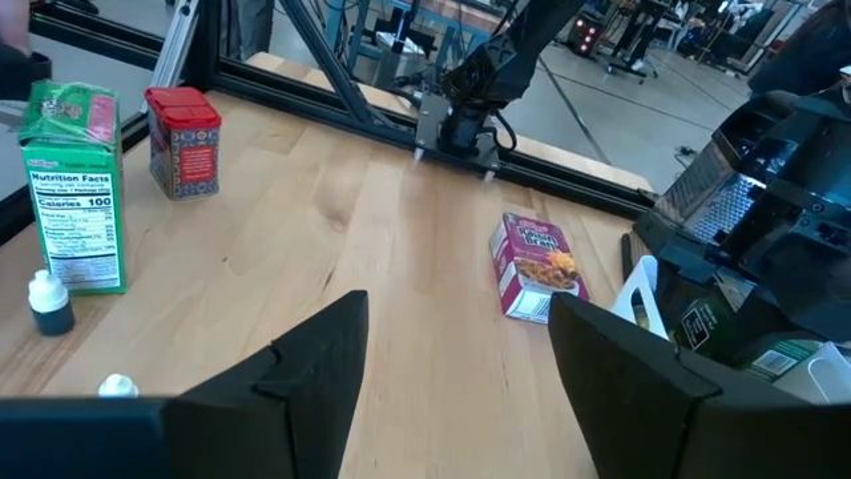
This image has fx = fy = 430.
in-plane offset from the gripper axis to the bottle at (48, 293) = left by 24 cm; down by 7 cm
